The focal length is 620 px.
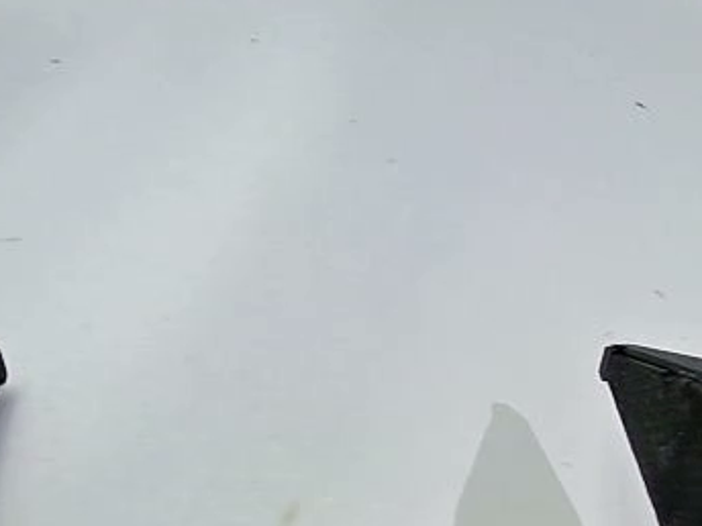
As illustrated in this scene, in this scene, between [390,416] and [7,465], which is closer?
[7,465]

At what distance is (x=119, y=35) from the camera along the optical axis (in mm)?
164

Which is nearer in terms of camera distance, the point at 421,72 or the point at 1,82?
the point at 1,82

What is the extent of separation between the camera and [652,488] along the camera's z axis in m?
0.086

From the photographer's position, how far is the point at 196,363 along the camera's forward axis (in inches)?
4.07

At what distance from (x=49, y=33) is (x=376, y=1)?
0.100m

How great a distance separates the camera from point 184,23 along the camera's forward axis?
0.572ft

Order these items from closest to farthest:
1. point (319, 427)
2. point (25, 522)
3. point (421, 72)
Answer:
point (25, 522) → point (319, 427) → point (421, 72)

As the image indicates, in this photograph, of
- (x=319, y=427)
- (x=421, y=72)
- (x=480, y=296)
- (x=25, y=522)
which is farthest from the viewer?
(x=421, y=72)

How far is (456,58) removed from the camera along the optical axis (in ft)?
0.634

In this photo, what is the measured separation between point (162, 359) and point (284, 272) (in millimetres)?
31

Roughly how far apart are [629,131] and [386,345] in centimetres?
11.2

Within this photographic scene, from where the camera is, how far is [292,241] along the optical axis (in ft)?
0.418

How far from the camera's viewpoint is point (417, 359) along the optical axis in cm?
11.5

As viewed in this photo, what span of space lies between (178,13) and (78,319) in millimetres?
108

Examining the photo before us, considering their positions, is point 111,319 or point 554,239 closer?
point 111,319

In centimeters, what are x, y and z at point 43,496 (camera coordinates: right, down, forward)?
(-4.4, 3.3, 8.2)

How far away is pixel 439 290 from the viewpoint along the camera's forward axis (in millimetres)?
128

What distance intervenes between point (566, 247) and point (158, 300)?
0.091m

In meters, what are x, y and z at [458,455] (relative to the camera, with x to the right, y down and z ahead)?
(0.018, 0.032, 0.103)

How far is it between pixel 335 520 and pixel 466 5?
0.594 ft

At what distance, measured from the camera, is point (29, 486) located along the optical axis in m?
0.083

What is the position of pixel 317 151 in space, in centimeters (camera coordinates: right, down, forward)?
(-0.8, -2.6, 14.9)
